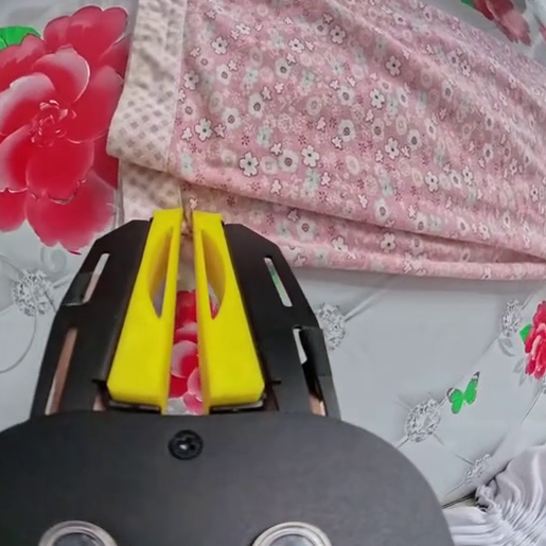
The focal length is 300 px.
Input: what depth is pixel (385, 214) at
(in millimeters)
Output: 181
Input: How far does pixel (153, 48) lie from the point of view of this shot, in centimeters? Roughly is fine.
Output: 15
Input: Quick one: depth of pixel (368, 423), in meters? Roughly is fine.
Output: 0.19
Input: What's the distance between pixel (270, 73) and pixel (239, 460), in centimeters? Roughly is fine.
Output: 20
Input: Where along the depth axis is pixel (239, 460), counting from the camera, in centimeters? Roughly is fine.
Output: 5
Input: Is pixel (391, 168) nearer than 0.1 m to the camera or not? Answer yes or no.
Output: No.
